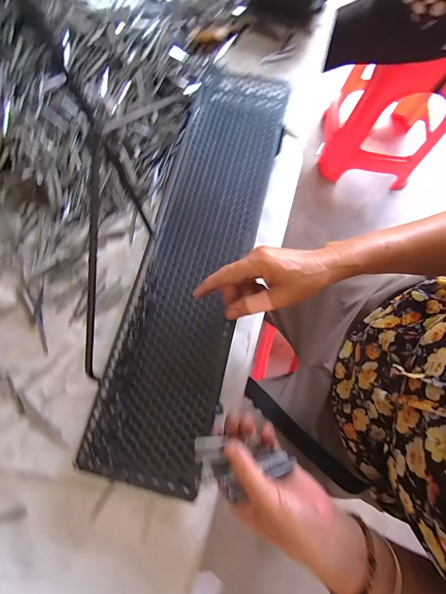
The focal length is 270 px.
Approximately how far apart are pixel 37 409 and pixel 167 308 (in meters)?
0.23

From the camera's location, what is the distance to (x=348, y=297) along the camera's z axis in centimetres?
44.3

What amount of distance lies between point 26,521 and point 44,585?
0.07 metres

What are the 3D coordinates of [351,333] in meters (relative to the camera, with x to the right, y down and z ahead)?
(0.200, 0.056, 0.420)

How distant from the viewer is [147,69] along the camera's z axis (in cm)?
48.2

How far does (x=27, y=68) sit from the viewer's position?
1.493 ft

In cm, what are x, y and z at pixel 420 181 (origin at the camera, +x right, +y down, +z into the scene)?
(140.7, -82.6, 192.2)

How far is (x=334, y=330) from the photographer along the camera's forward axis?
44.3 cm

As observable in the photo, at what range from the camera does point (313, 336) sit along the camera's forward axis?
18.27 inches

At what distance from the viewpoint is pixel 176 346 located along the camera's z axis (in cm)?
33.0

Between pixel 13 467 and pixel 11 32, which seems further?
pixel 11 32

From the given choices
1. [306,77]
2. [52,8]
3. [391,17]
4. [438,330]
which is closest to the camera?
[438,330]

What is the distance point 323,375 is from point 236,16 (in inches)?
28.46

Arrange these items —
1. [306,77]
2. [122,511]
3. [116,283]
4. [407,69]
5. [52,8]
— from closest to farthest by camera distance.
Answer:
[122,511] → [116,283] → [52,8] → [407,69] → [306,77]

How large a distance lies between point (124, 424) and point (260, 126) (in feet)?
1.51

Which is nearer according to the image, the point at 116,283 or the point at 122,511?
the point at 122,511

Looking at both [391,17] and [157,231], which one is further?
[391,17]

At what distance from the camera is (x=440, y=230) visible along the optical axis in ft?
0.92

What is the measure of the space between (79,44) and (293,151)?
16.68 inches

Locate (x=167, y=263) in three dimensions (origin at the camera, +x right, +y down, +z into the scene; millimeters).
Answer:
(-75, -45, 365)

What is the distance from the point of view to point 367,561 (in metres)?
0.23

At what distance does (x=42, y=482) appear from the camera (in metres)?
0.35

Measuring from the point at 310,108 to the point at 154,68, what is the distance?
0.98 metres
